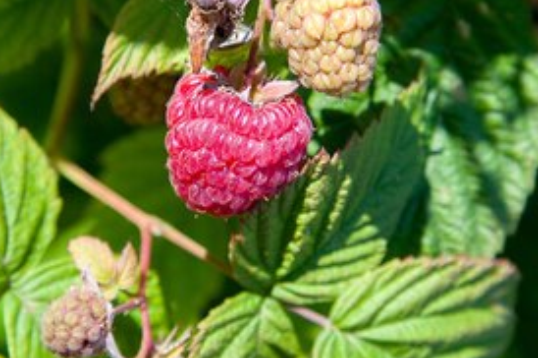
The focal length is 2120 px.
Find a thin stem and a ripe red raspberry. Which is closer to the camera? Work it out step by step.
Thin stem: pixel (138, 215), depth ≈ 33.6 cm
Ripe red raspberry: pixel (232, 144), depth ≈ 28.7 cm
Depths: 28.7 < 33.6
Closer to the camera: ripe red raspberry
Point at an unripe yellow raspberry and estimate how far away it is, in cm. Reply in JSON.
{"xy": [330, 36], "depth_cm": 27.9}
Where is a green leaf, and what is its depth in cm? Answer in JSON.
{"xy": [476, 99], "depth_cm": 34.5}
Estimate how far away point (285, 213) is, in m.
0.314
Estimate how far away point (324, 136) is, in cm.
33.2
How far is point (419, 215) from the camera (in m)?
0.341
